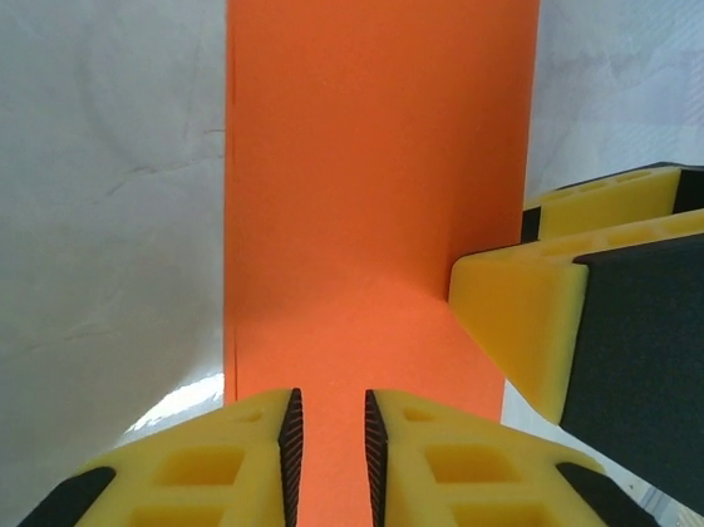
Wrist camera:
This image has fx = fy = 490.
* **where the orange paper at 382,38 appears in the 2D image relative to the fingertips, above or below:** Above.
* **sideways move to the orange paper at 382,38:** Right 0.011 m.
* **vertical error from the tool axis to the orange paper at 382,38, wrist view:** Up 0.062 m.
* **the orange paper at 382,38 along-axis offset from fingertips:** 0.052 m.
